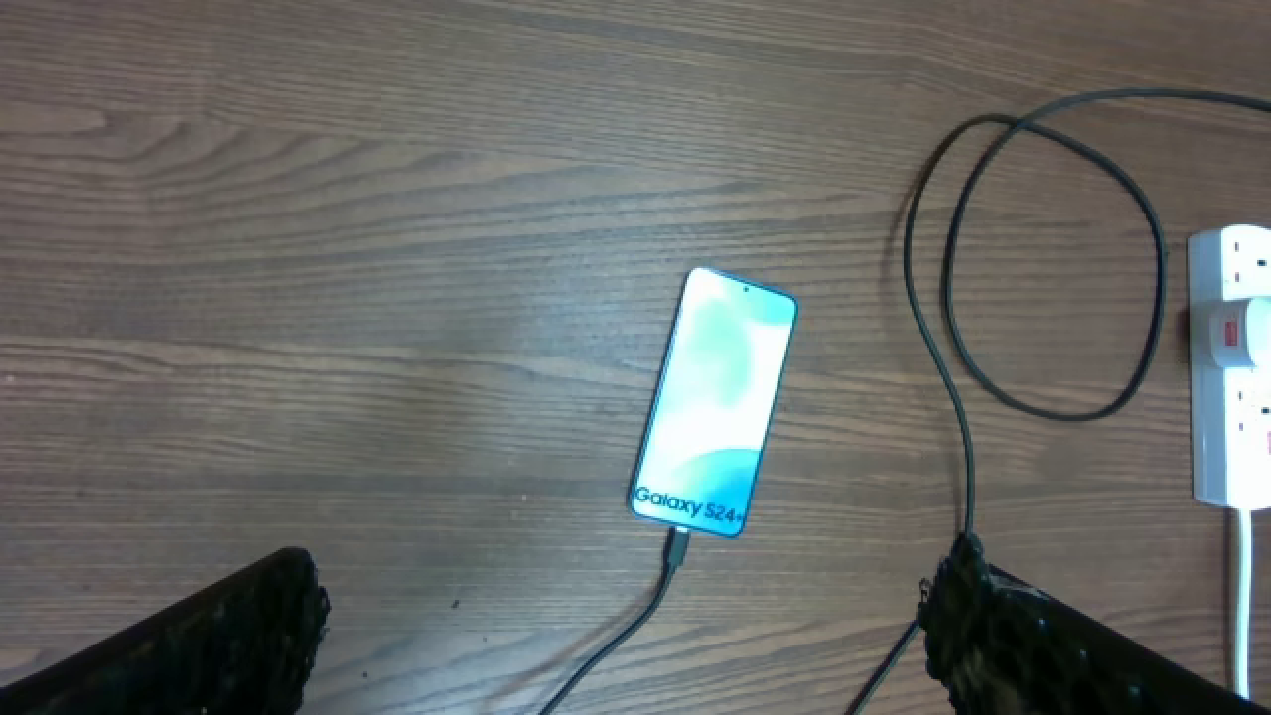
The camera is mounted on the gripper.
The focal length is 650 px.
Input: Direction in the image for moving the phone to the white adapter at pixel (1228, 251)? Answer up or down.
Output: up
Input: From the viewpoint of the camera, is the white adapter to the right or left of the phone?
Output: right
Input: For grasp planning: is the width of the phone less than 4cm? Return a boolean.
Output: false
